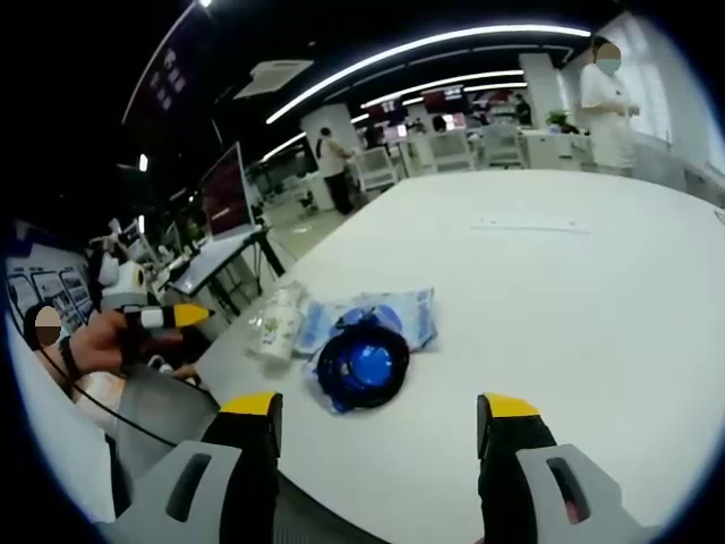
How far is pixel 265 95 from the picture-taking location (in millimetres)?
2946

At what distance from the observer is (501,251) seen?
41.0 centimetres

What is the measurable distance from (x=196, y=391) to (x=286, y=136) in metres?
5.033

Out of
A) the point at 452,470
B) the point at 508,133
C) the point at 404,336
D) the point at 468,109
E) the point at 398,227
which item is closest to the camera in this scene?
the point at 452,470

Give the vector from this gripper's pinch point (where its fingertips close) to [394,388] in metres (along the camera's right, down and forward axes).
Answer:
(0.013, 0.062, 0.125)

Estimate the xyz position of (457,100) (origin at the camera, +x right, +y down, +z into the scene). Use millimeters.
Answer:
(1131, -2485, 2414)

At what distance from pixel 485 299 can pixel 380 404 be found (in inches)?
8.22

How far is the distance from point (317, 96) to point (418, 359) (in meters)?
5.147

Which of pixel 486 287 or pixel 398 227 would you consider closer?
pixel 486 287

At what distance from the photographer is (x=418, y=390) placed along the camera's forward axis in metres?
0.250

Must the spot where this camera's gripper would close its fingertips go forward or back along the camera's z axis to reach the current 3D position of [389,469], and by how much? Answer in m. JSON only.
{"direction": "forward", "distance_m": 0.055}

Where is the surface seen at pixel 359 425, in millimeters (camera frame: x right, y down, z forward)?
(-15, 158, 234)

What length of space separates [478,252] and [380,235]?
286mm

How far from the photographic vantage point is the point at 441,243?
1.658ft

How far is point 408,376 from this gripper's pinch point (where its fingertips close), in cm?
15.6

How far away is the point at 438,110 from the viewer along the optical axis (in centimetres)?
257.7

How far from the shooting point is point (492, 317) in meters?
0.297

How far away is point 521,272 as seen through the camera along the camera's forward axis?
1.129 ft

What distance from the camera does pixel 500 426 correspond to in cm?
7.2

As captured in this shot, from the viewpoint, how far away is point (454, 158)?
236.1 cm

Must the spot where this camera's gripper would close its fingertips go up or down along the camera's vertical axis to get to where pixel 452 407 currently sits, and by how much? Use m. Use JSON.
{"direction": "down", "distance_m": 0.074}

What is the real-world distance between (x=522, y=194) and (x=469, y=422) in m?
0.684

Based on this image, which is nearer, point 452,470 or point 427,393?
point 452,470

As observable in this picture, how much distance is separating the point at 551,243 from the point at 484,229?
6.37 inches

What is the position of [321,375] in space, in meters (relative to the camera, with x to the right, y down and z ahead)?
(-0.062, 0.110, 0.268)

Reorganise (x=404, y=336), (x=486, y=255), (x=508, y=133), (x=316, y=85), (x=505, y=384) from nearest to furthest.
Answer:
(x=505, y=384)
(x=404, y=336)
(x=486, y=255)
(x=508, y=133)
(x=316, y=85)

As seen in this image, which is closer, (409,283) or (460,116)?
(409,283)
